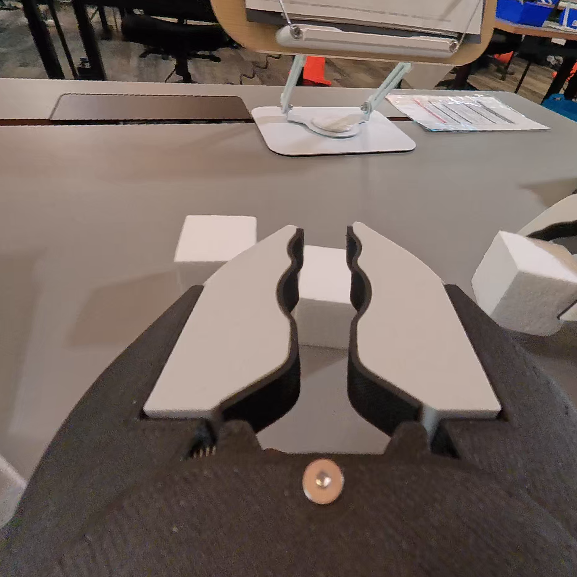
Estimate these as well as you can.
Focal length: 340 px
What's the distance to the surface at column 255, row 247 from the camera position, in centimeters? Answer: 11.1 centimeters.
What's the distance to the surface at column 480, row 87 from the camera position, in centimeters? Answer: 328.1 centimeters.
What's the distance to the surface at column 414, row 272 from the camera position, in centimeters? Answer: 9.5 centimeters.
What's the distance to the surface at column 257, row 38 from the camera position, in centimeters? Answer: 31.9 centimeters.
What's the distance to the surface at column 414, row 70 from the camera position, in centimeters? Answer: 234.7 centimeters.
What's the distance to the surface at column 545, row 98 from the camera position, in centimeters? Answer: 244.4 centimeters.
